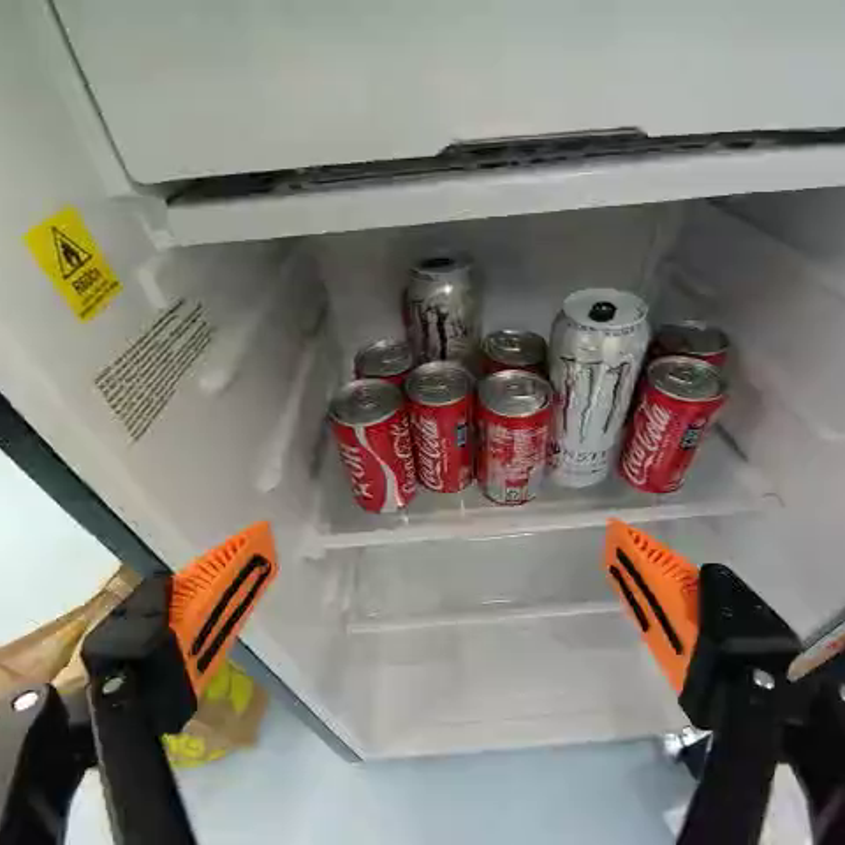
Give an estimate of the overall length of the tall silver can at column 601, row 330. Report lengths in cm. Return JSON.
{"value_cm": 15.1}

What width must the gripper clear to close on the tall silver can at column 601, row 330? Report lengths in cm. Return JSON.
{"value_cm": 5.4}

